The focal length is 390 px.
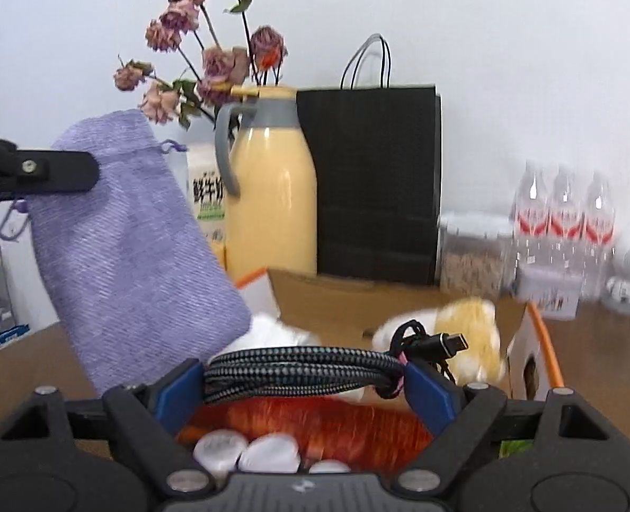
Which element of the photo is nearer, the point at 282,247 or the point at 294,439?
the point at 294,439

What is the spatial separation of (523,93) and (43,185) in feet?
2.27

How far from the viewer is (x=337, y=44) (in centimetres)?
67.8

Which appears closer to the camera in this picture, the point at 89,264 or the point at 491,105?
the point at 89,264

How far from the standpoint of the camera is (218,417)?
284 millimetres

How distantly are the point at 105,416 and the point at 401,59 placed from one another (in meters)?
0.72

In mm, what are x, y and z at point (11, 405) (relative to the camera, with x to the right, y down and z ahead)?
(-302, 146, 284)

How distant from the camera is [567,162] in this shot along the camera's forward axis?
56.8 centimetres

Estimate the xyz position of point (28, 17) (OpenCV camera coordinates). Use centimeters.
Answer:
(-110.8, -95.5, 102.1)

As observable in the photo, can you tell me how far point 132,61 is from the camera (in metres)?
0.65

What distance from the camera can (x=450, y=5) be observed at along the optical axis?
1.888 ft

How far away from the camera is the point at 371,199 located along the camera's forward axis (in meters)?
0.62

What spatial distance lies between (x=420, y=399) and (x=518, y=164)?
2.047 feet

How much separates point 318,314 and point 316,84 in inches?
18.27

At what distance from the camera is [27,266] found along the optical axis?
130.3 centimetres

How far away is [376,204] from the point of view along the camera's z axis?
2.020ft

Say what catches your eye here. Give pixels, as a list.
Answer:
- coiled cable [300, 374]

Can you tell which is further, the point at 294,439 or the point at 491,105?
the point at 491,105
